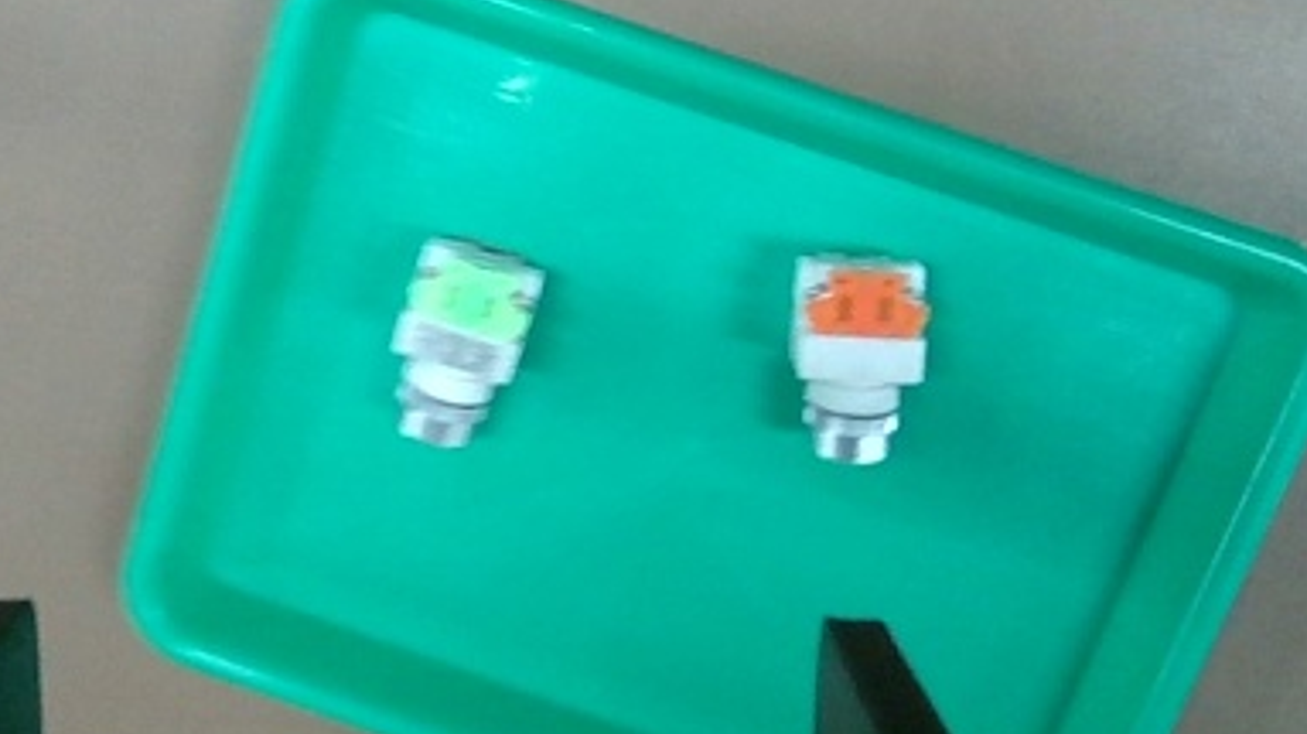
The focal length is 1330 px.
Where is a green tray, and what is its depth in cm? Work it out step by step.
Location: (575, 605)
Endpoints: (206, 284), (1220, 621)
Size in the image = sqrt((1220 - 206)^2 + (621 - 284)^2) = 1069 px
True size ≈ 33.4 cm
Distance = focal length * true size / size in the image = 1330 * 33.4 / 1069 = 41.6 cm
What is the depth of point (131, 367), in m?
0.455
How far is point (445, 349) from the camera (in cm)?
41.2
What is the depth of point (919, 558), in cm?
44.0
